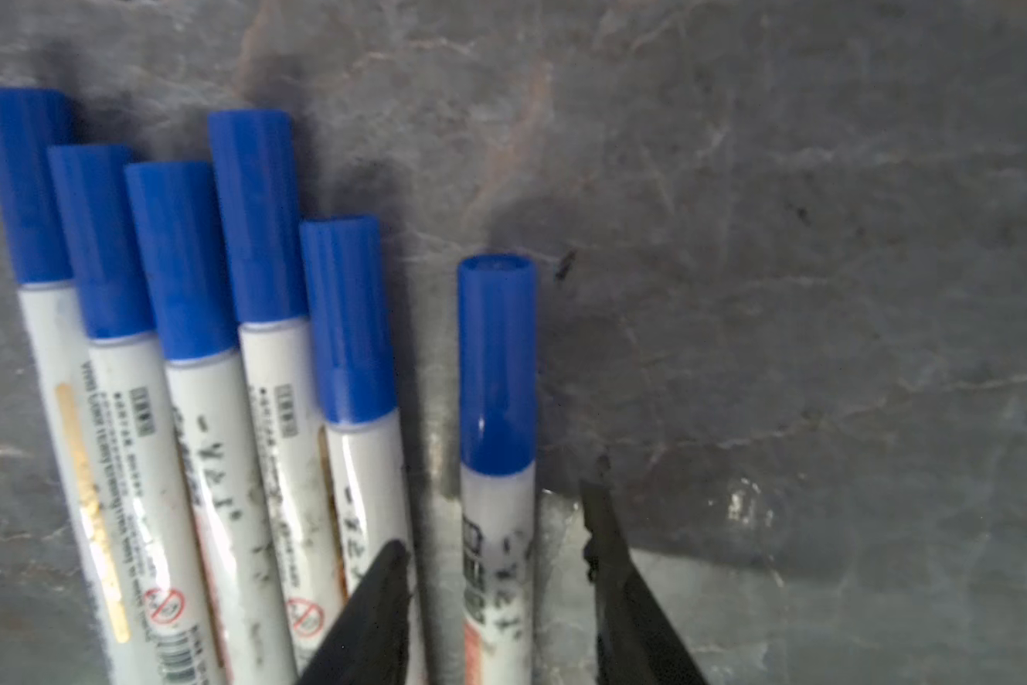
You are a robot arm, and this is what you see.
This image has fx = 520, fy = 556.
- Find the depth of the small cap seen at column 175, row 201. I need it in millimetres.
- Roughly 91 mm from the viewpoint.
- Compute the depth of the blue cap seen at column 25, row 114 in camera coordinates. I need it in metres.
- I'd say 0.095 m.
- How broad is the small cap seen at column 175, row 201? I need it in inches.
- It measures about 0.5 in.
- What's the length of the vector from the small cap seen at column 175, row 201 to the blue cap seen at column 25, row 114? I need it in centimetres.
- I get 3.4 cm.
